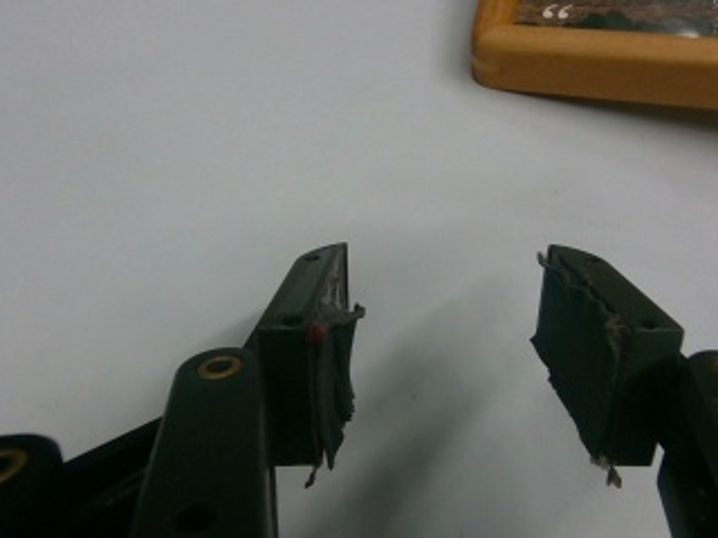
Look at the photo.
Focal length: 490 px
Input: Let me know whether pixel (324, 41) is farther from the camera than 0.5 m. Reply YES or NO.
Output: NO
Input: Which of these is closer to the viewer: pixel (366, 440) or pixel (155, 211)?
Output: pixel (366, 440)
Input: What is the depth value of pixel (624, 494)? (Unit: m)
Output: 0.112 m
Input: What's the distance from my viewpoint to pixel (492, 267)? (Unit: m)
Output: 0.145 m
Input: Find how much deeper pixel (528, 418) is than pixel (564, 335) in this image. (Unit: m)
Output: 0.038 m
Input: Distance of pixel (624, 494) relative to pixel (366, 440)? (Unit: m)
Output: 0.064 m
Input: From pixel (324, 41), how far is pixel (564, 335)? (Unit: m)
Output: 0.167 m
